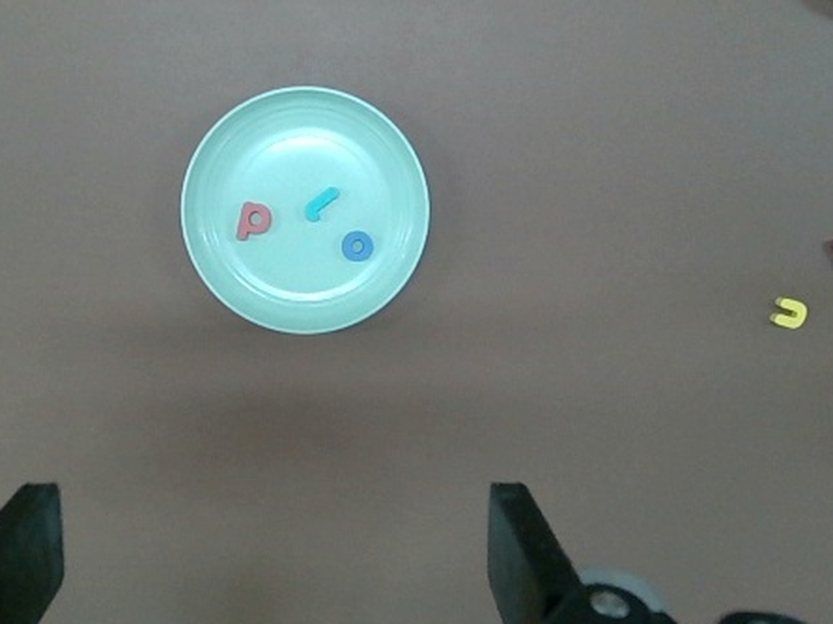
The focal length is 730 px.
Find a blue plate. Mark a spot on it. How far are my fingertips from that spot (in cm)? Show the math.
Where the fingertips would meet: at (277, 498), depth ≈ 16.4 cm
Blue plate: at (303, 197), depth ≈ 59.4 cm
Ahead = object depth − fingertip depth = 59.4 − 16.4 = 43.0 cm
Right of the fingertips ≈ -0.6 cm
Down from the fingertips ≈ -8.5 cm
Straight-line distance = √(ahead² + right² + down²) = √(43.0² + (-0.6)² + (-8.5)²) = 43.8 cm
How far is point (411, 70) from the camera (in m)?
0.588
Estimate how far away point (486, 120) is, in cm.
59.2
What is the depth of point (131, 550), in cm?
63.4
